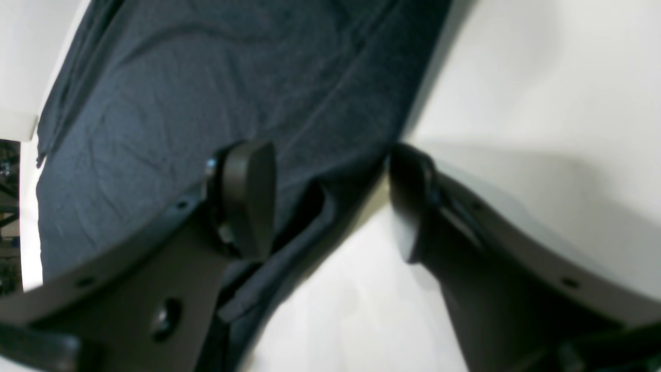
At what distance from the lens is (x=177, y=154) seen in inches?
8.70

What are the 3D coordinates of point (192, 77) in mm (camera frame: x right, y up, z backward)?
(-115, 91, -235)

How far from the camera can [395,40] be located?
12.3 cm

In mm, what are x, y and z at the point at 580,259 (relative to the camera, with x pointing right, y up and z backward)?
(87, -26, -98)

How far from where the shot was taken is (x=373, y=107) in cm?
12.8

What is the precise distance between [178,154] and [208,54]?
85mm

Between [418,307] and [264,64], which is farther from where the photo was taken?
[264,64]

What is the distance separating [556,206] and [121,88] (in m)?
0.394

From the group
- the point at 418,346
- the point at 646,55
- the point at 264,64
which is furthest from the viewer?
the point at 264,64

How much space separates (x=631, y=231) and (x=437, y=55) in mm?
96

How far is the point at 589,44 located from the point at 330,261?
138 mm

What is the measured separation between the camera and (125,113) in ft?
0.964

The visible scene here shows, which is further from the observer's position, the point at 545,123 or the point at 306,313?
the point at 306,313

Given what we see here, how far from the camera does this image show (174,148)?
0.734 ft

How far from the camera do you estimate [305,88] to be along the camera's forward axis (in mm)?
153

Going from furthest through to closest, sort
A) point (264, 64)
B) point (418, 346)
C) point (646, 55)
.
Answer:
point (264, 64) > point (418, 346) > point (646, 55)

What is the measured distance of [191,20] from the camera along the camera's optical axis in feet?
0.805

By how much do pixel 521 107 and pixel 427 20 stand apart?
56 millimetres

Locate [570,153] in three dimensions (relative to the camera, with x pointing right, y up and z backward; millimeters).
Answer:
(86, 12, -100)

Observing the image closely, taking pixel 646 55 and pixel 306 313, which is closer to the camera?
pixel 646 55

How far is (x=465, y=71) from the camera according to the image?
4.76 inches

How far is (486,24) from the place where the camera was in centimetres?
11.6
